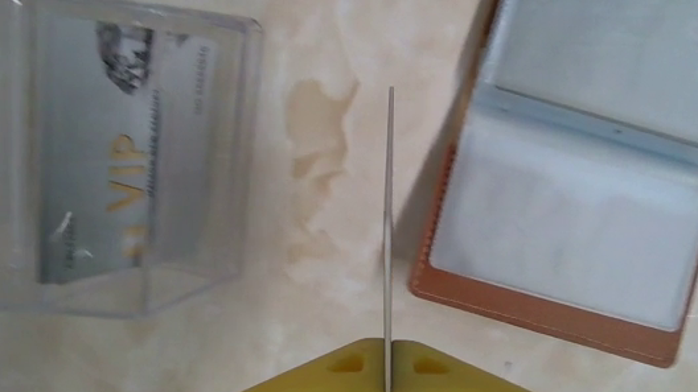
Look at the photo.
For someone facing the lens head-on, which arm, right or left, could reach the wallet without crossing their body? Left.
Which way should the camera pan to bring the wallet to the centre of the view, right or left? Right.
If this photo were rotated a quarter turn clockwise, which part would the tray at (242, 42) end up in, bottom or top? Top.
